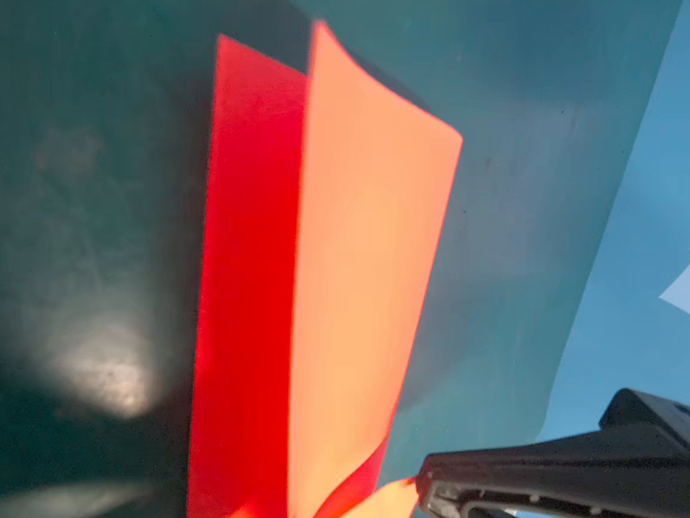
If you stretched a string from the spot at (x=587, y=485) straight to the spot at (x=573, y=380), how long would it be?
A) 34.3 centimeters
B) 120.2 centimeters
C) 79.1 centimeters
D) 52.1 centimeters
D)
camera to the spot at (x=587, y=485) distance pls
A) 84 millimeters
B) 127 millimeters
B)
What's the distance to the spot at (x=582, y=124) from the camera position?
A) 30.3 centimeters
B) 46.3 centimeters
A)
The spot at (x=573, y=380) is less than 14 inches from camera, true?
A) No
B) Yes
A)
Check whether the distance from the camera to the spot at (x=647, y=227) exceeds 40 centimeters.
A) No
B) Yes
B)
